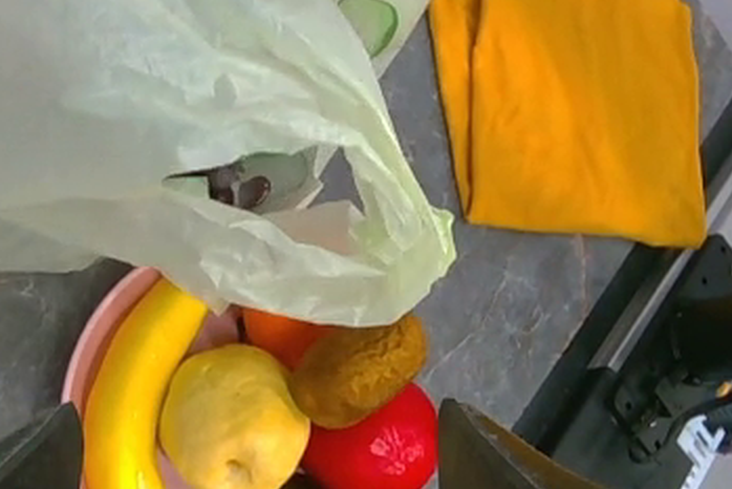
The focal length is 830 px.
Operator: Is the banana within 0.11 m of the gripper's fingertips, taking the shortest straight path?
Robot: No.
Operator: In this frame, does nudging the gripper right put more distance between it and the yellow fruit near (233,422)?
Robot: Yes.
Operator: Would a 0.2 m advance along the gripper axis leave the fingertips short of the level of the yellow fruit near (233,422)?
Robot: No.
